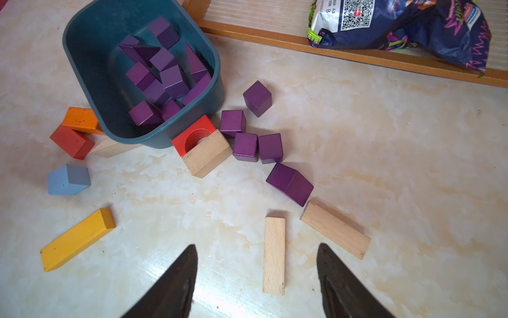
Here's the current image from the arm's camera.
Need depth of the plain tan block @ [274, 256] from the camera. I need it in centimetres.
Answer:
It's roughly 20.8 centimetres from the lens.
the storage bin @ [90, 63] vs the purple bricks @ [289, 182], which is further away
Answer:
That's the storage bin.
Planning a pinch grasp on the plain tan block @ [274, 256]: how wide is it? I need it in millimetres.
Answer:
Maybe 25 millimetres.
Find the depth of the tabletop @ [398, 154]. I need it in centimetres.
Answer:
Looks like 23.4 centimetres.
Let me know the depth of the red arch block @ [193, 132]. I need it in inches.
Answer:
It's roughly 9.4 inches from the lens.
